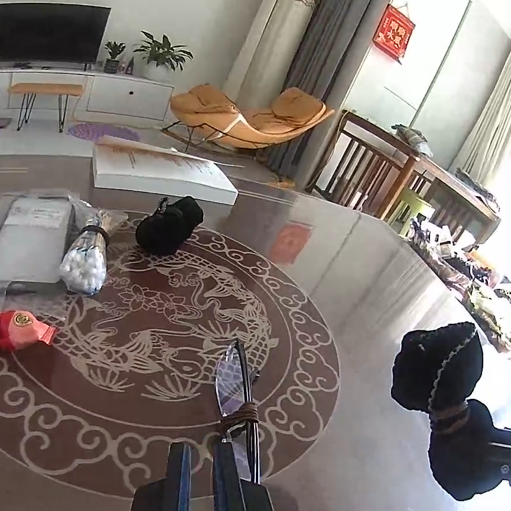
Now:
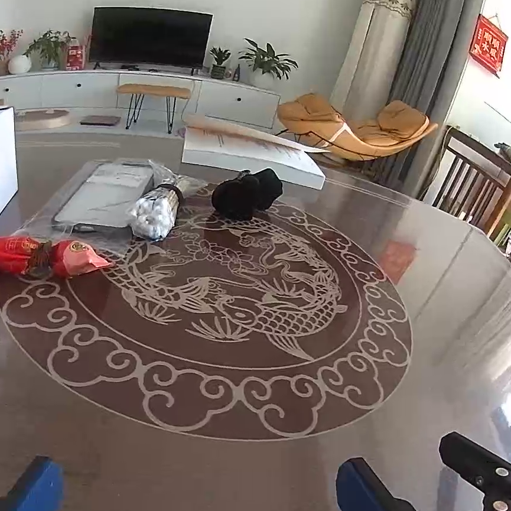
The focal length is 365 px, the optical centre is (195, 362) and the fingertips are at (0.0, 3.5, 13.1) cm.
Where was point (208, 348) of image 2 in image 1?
[167, 410]
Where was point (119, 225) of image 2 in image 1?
[51, 280]
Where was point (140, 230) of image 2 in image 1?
[74, 285]
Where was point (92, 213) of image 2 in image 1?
[20, 266]
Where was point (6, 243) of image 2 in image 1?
out of view
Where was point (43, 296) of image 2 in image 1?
out of view
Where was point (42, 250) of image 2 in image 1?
out of view
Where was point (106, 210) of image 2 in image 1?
[32, 260]
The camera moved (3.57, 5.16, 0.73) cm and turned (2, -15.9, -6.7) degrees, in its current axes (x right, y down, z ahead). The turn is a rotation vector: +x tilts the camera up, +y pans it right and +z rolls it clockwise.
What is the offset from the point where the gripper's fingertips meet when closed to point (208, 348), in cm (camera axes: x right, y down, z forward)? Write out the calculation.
Match in image 1: (167, 410)
Lens distortion: small
Without the rotation = (167, 410) rotated by (-2, 15.9, 6.7) degrees = (263, 426)
Shift in y = 426 - 348 = 78 px
Pixels from centre = 426 - 362 = 64 px
Depth = (focal length * move down - pixels from centre * move ahead) / shift = (365 * 5.16 - 64 * 0.73) / 78 = (1883.4 - 46.72) / 78 = 1836.68 / 78 = 23.5 cm
Right of the camera = (x - centre x) * depth / focal length = (208 - 195) * 23.5 / 365 = 0.8 cm
Down from the camera = (y - centre y) * depth / focal length = (348 - 362) * 23.5 / 365 = -0.9 cm
Offset = (right, down, depth) - fingertips = (0.8, -0.9, 23.5) - (0.0, 3.5, 13.1) = (0.8, -4.4, 10.4) cm
Between the fingers? no
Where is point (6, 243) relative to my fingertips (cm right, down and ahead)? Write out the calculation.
Match in image 1: out of view, so can't triangulate
Depth: about 23.0 cm
Right of the camera: about -13.8 cm
Down from the camera: about -8.7 cm
Offset = (right, down, depth) - fingertips = (-13.8, -8.7, 23.0) - (0.0, 3.5, 13.1) = (-13.8, -12.2, 9.9) cm
Between the fingers? no
